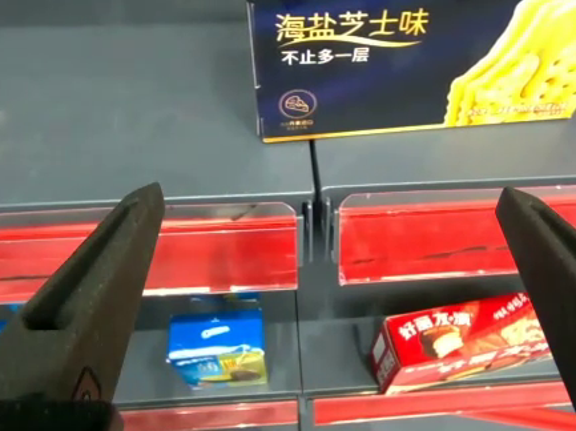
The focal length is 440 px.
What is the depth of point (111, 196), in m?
0.196
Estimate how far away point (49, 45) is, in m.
0.251
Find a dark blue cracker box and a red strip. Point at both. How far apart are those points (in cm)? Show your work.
Dark blue cracker box: at (217, 353), depth ≈ 42.8 cm
Red strip: at (468, 399), depth ≈ 53.2 cm
Difference in the image plane ≈ 30.3 cm
Depth difference = 53.2 − 42.8 = 10.4 cm
Distance = √(difference in the image plane² + depth difference²) = √(30.3² + 10.4²) = 32.0 cm
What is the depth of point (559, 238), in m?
0.102
